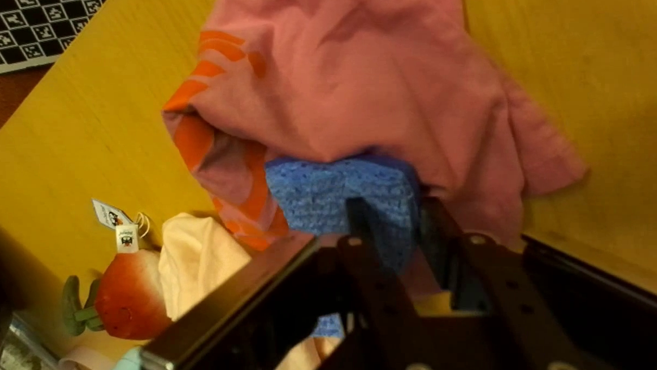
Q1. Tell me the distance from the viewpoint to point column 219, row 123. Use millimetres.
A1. The camera sees point column 219, row 123 at a depth of 163 millimetres.

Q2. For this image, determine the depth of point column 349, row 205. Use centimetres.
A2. Point column 349, row 205 is at a depth of 16.2 centimetres.

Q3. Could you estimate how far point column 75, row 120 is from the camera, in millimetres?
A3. From where the picture was taken, point column 75, row 120 is about 335 millimetres away.

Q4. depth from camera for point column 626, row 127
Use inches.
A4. The estimated depth of point column 626, row 127 from the camera is 6.9 inches.

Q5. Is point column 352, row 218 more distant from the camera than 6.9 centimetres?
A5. Yep.

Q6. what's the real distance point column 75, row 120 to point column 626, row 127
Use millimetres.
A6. The distance of point column 75, row 120 from point column 626, row 127 is about 380 millimetres.

